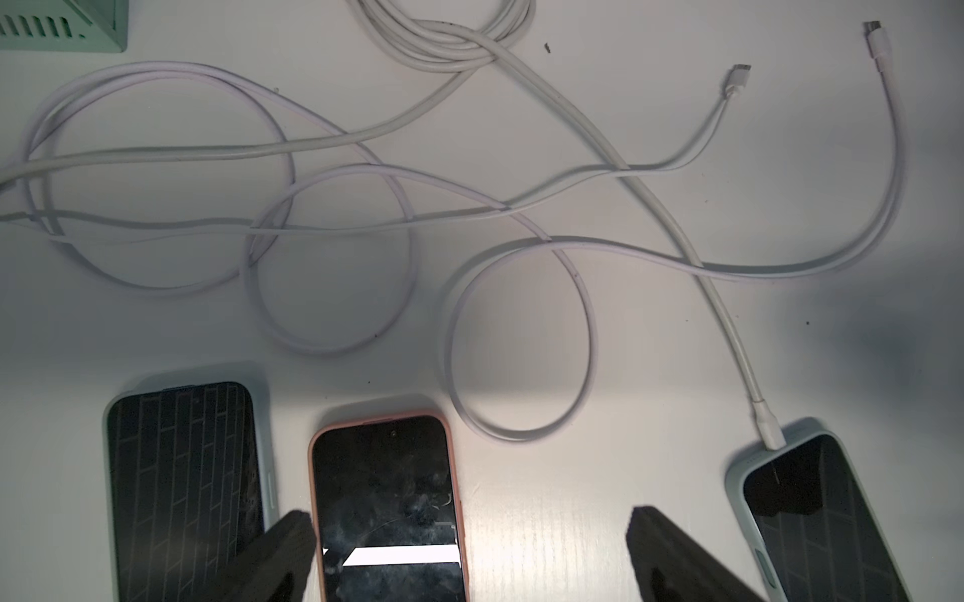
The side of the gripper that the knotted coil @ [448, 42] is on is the left.
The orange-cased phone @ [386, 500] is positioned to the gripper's left.
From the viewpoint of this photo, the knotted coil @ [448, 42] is 0.203 m away.
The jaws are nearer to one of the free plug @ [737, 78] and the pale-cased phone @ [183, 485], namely the pale-cased phone.
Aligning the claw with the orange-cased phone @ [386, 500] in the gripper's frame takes 0.045 m left and 0.069 m down.
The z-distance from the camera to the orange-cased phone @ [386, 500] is 0.172 m.
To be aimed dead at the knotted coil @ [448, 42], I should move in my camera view up.
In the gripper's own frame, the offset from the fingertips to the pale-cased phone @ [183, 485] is 0.143 m left, 0.057 m down and 0.050 m forward.
